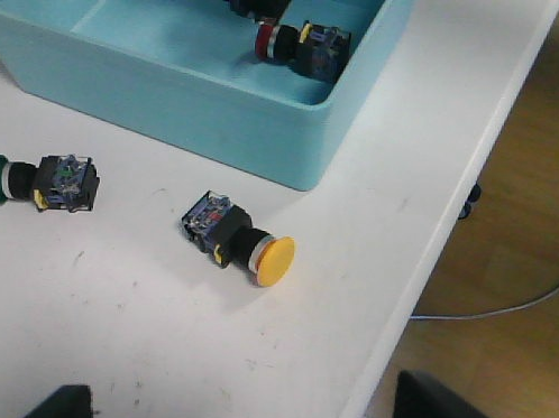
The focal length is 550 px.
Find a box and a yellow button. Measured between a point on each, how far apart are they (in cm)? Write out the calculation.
Box: at (170, 70), depth: about 36.3 cm
Yellow button: at (276, 258), depth: about 36.4 cm
Offset across the image: about 14.3 cm
Depth offset = 36.4 - 36.3 = 0.1 cm
Straight-line distance = sqrt(offset across the image^2 + depth offset^2) = sqrt(14.3^2 + 0.1^2) = 14.3 cm
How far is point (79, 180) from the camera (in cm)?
41.1
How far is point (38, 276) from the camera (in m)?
0.402
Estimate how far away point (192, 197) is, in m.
0.427
